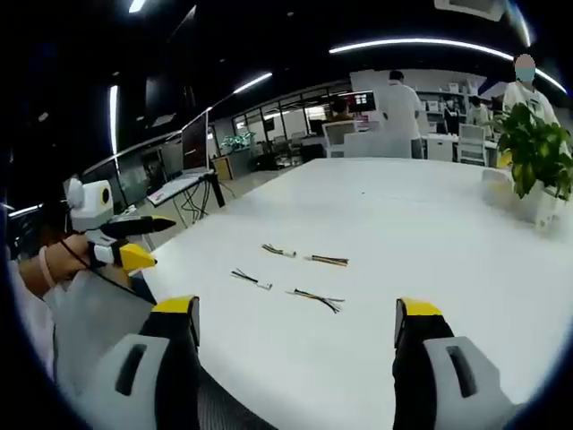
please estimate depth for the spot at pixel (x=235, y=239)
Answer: 0.463m.
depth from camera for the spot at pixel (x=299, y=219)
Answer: 0.492m.
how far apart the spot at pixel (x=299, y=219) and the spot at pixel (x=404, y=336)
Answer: 0.429m.
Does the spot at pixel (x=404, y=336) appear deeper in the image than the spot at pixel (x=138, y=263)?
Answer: No.
